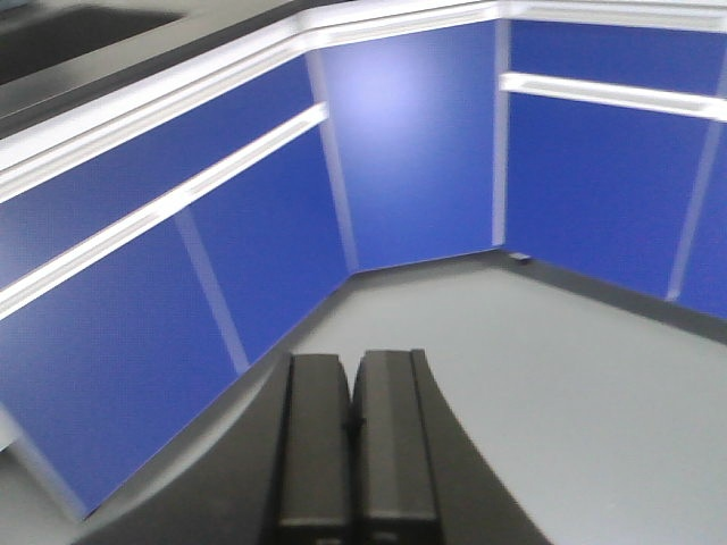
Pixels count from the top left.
depth to the surface at (383, 375) (m): 0.109
the surface at (373, 41) compared to the surface at (476, 282), nearer: surface at (373, 41)
nearer of the surface at (584, 285) and the surface at (50, 336): surface at (50, 336)
the surface at (106, 52) depth (m): 0.852
the surface at (591, 400) camera depth (m): 1.115
